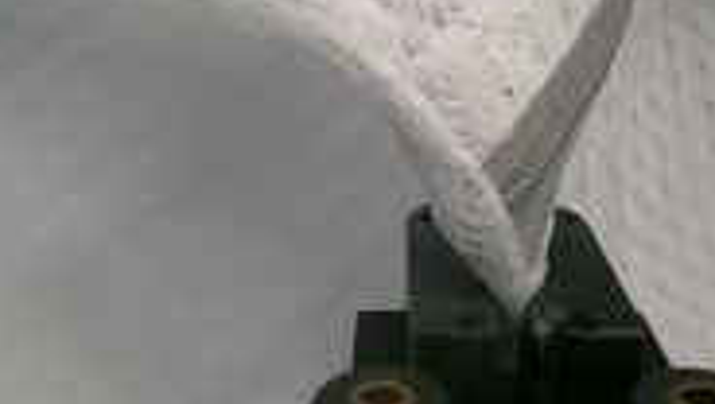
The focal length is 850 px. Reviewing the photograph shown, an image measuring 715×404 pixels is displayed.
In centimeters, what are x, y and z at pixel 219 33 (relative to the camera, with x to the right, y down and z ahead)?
(-2.2, -2.7, 14.0)

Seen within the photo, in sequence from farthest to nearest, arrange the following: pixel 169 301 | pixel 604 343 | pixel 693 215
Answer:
pixel 693 215 > pixel 169 301 > pixel 604 343

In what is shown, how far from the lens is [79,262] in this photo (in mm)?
121

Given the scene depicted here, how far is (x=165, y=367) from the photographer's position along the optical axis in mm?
119

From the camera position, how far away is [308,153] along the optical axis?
138 mm

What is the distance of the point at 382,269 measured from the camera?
0.134 metres

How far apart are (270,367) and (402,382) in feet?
0.169

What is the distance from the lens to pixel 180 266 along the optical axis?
0.411 ft

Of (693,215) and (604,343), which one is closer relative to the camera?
(604,343)

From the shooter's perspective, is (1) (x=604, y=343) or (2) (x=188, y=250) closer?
(1) (x=604, y=343)

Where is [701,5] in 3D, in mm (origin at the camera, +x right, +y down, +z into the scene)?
(73, -41, 177)

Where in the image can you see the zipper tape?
(573, 83)

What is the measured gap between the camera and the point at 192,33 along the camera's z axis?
138mm

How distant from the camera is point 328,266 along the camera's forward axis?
0.132 metres

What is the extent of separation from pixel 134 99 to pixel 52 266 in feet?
0.094

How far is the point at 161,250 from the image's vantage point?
12.5 centimetres

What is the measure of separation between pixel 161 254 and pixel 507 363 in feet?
0.204

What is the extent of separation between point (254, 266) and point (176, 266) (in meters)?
0.011
